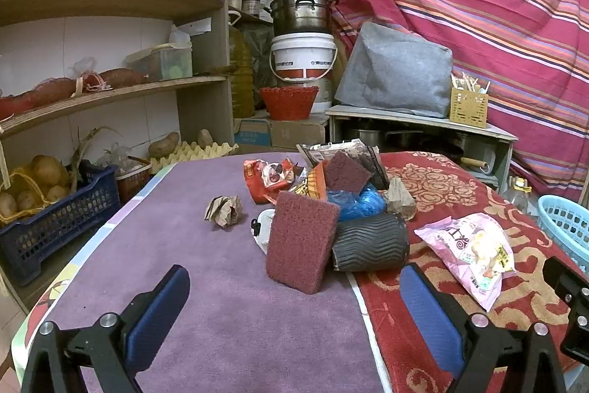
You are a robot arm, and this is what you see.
The width across the crumpled paper ball works out to 4.3 cm.
Of the crumpled paper ball and the black ribbed cup, the one with the larger depth is the crumpled paper ball.
The estimated distance from the pink packet at pixel x=473, y=259 to the blue plastic bag at pixel x=358, y=202 is 14.7 cm.
Looking through the camera, the purple cloth is about 21.0 cm away.
